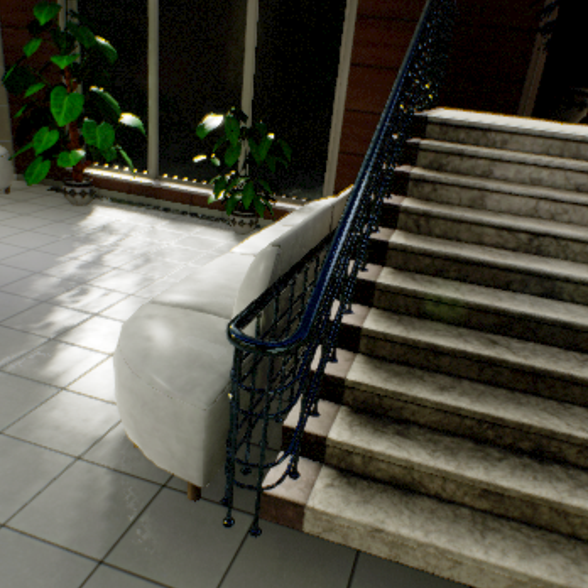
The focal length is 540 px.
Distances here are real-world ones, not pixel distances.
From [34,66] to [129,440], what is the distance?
6.85 meters

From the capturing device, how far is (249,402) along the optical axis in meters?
2.83

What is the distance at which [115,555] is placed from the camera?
226 cm

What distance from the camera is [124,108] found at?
7.78m

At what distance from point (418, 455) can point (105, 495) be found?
151 cm

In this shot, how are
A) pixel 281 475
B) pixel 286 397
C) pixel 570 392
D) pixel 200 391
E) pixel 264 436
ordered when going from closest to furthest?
pixel 264 436
pixel 200 391
pixel 281 475
pixel 570 392
pixel 286 397

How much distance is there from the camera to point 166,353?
2.63m

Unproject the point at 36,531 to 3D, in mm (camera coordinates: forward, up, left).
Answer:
(2332, -1043, 1125)

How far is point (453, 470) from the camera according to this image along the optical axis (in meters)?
2.45

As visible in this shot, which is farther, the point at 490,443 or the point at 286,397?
the point at 286,397

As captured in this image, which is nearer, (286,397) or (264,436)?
(264,436)

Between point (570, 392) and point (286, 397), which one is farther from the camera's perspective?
point (286, 397)

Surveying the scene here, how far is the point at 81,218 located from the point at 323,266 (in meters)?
5.46

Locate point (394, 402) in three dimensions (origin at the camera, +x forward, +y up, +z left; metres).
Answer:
(2.77, -0.57, -0.52)

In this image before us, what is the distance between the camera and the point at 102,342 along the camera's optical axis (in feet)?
13.0

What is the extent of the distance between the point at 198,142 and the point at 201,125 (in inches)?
51.7

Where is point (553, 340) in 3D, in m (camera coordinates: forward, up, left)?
(2.99, -0.27, -1.45)

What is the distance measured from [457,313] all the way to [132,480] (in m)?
1.98

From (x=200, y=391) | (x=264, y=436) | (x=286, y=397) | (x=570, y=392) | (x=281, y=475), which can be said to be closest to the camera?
(x=264, y=436)

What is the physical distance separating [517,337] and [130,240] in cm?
459

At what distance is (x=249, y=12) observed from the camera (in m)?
6.78

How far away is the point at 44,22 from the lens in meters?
6.23

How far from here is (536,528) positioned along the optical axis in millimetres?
2398
